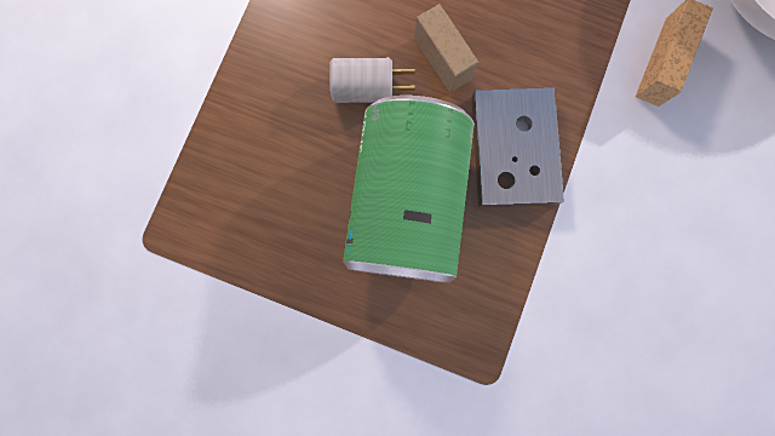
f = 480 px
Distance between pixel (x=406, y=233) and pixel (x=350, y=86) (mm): 125 mm
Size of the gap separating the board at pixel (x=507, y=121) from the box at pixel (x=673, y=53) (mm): 66 mm
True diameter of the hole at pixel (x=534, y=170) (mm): 8 mm
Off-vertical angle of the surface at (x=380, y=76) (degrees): 86°
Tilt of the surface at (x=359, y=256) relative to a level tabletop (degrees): 45°
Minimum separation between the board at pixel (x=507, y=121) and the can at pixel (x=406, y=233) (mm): 13 mm
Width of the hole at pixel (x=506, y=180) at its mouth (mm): 13 mm
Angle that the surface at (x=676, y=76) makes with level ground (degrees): 0°
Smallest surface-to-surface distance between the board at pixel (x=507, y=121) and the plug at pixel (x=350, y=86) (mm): 44 mm
